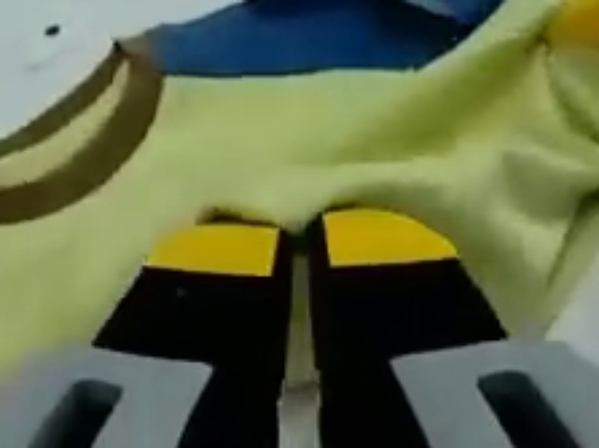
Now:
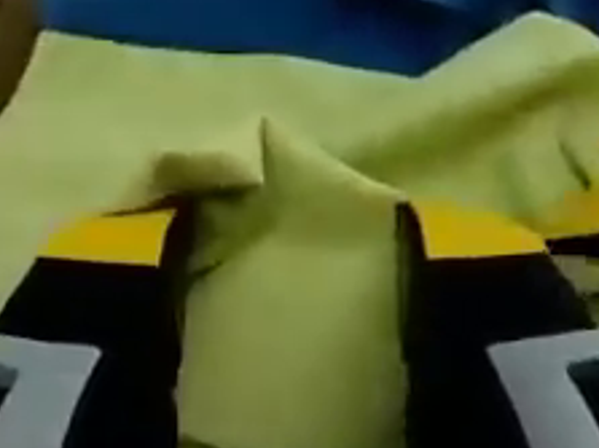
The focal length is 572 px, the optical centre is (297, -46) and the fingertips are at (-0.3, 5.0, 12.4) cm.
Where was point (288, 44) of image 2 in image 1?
[348, 60]
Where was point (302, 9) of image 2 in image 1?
[357, 34]
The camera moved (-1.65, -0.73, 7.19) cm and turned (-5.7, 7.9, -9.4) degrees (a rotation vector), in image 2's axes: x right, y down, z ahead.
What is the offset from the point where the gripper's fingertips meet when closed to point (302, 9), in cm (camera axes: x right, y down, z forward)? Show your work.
In image 1: (357, 34)
Lens distortion: small
Without the rotation = (357, 34) rotated by (5.7, -7.9, 9.4) degrees = (269, -21)
Parallax in x = 269 - 302 = -33 px
Pixels from centre = 269 - 297 = -28 px
Depth = (focal length * move right - pixels from centre * move ahead) / parallax = (572 * (-1.65) - (-28) * 7.19) / (-33) = (-943.8 - (-201.32)) / (-33) = -742.48 / (-33) = 22.5 cm
Right of the camera = (x - centre x) * depth / focal length = (302 - 297) * 22.5 / 572 = 0.2 cm
Down from the camera = (y - centre y) * depth / focal length = (9 - (-46)) * 22.5 / 572 = 2.2 cm
Offset = (right, down, depth) - fingertips = (0.2, 2.2, 22.5) - (-0.3, 5.0, 12.4) = (0.5, -2.8, 10.1) cm
If I closed now, would that point be between the fingertips? no
